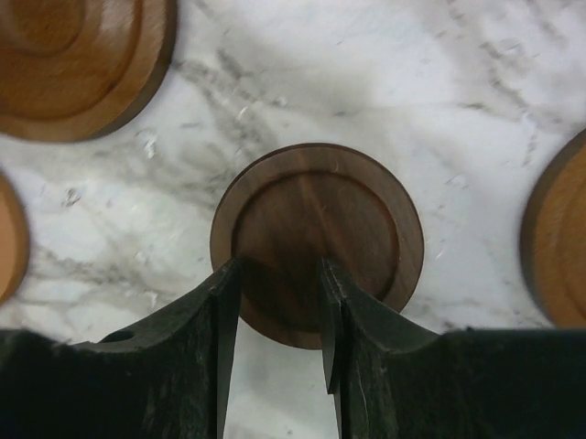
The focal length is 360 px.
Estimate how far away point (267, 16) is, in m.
0.14
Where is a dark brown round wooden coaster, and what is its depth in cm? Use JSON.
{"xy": [309, 201], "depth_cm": 14.9}
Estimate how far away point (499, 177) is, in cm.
14.6
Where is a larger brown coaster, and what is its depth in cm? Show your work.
Pixel: (554, 219)
Opposite edges: (553, 160), (553, 321)
Apparent size = 321 − 160 = 161 px
True size ≈ 6.5 cm
Distance = focal length × true size ÷ apparent size = 360 × 6.5 ÷ 161 = 14.5 cm
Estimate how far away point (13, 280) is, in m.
0.17
